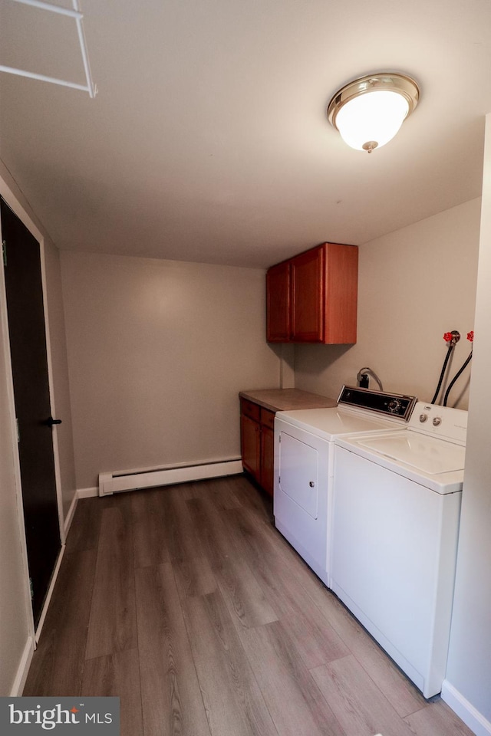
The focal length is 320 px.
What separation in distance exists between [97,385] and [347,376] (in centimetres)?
230

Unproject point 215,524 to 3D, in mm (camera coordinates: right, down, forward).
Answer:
(-237, 1250, 2551)

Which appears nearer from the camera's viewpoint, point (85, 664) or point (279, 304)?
point (85, 664)

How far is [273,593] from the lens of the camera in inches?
72.7

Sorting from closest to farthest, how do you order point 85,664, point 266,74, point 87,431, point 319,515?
point 266,74
point 85,664
point 319,515
point 87,431

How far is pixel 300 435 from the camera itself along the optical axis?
209 centimetres

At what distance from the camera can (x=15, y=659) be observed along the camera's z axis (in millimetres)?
1277

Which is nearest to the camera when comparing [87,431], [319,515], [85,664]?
[85,664]

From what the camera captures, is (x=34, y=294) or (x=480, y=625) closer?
(x=480, y=625)

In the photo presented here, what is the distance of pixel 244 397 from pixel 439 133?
2.53 meters

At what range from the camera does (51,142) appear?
4.17 ft

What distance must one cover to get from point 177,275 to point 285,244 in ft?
3.72

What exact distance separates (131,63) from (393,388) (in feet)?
7.46

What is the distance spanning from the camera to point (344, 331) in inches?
104

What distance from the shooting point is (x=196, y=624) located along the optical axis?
1.64 metres

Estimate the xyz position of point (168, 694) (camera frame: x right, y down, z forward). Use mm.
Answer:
(-316, 1339, 1304)

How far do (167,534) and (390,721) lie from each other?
65.5 inches

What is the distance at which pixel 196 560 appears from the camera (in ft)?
6.96

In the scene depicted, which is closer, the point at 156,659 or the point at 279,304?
the point at 156,659

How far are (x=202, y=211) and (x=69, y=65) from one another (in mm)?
1068

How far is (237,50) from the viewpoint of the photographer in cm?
87

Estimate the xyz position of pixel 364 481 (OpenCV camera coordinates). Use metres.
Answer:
(0.59, 0.56, 1.57)

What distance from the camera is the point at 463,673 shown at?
48.4 inches
